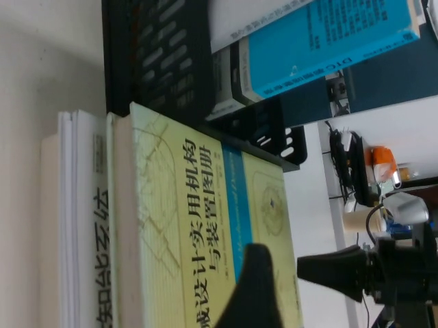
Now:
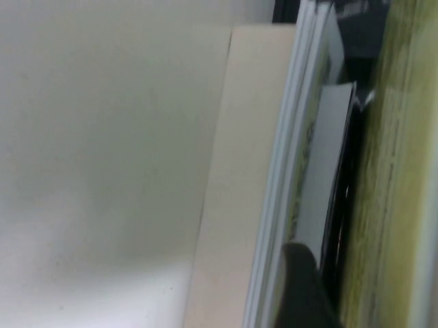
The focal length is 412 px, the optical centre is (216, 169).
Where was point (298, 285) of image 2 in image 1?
on the gripper
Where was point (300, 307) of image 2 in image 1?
on the gripper
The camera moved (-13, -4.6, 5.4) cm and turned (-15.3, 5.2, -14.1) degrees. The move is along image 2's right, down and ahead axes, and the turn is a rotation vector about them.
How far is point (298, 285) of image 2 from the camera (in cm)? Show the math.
In image 1: it moves with the camera, so can't triangulate
Estimated depth ≈ 8.6 cm
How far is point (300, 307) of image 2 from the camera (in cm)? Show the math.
In image 1: it moves with the camera, so can't triangulate
Estimated depth ≈ 7.7 cm
